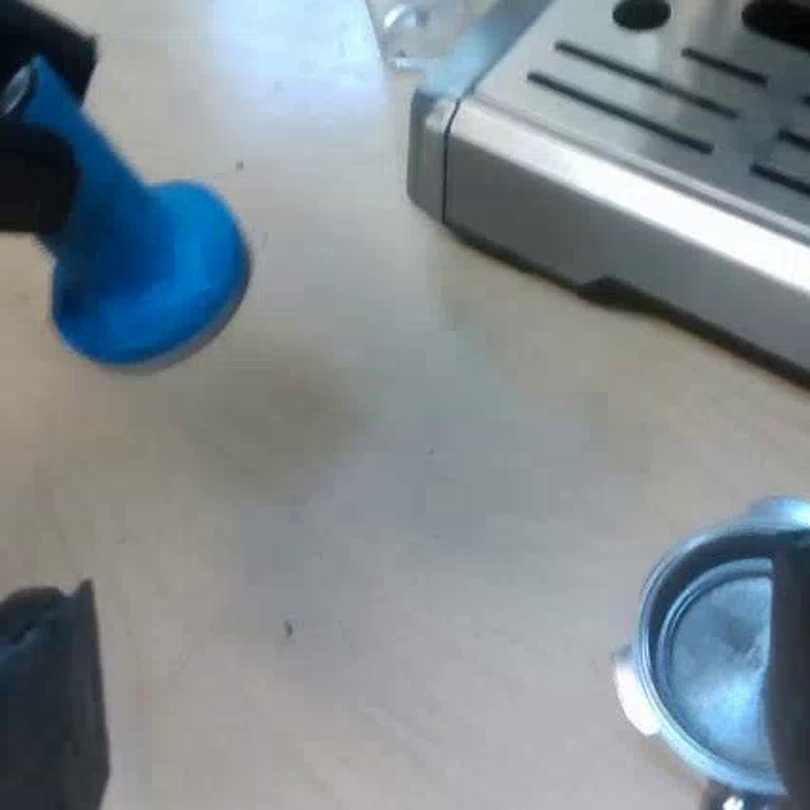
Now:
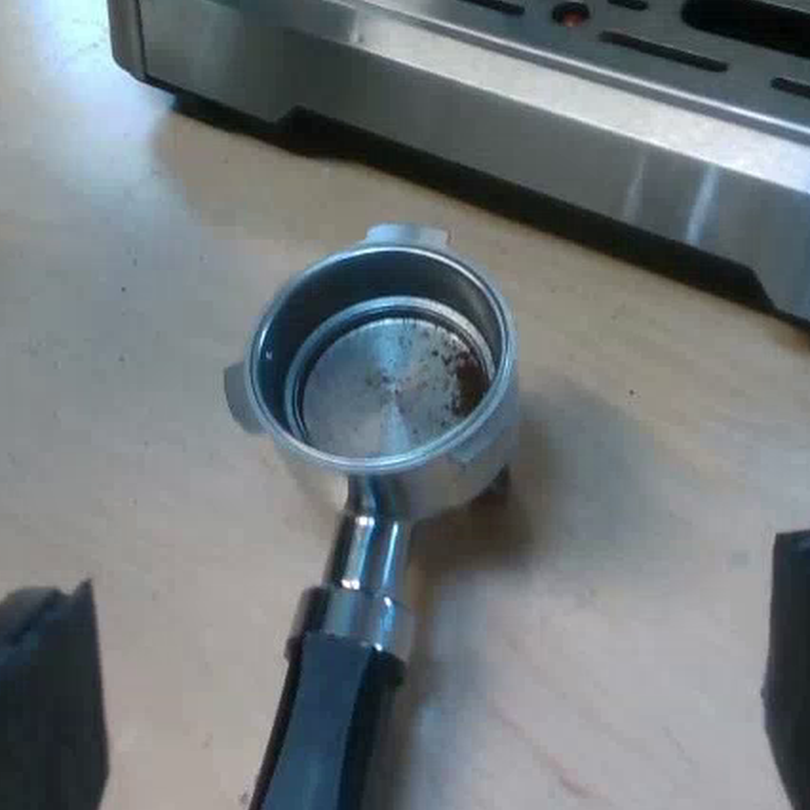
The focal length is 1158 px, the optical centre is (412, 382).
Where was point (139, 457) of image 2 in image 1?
[467, 647]
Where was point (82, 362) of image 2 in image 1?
[400, 533]
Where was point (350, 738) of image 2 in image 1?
out of view
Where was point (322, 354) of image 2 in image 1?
[688, 613]
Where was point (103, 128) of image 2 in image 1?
[392, 260]
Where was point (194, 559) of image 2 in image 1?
[534, 770]
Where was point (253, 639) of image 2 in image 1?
out of view
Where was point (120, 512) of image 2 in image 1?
[455, 708]
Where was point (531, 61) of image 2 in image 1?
out of view
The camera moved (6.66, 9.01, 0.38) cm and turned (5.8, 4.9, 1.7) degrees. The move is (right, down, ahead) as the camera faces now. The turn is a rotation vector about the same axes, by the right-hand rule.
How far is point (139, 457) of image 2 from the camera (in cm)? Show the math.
Same point in image 1: (467, 647)
Lens distortion: small
With the camera's turn undone = (467, 647) rotated by (-5.8, -4.9, -1.7) degrees = (378, 773)
Parallax in y = 773 - 457 = 316 px
Pixels from centre = 773 - 382 = 391 px
Depth = (focal length * move down - pixels from centre * move ahead) / parallax = (1158 * 9.01 - 391 * 0.38) / 316 = (10433.58 - 148.58) / 316 = 10285 / 316 = 32.5 cm
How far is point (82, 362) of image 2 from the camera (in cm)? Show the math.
Same point in image 1: (400, 533)
Lens distortion: small
With the camera's turn undone = (400, 533) rotated by (-5.8, -4.9, -1.7) degrees = (306, 657)
Parallax in y = 657 - 362 = 295 px
Pixels from centre = 657 - 382 = 275 px
Depth = (focal length * move down - pixels from centre * move ahead) / parallax = (1158 * 9.01 - 275 * 0.38) / 295 = (10433.58 - 104.5) / 295 = 10329.08 / 295 = 35.0 cm
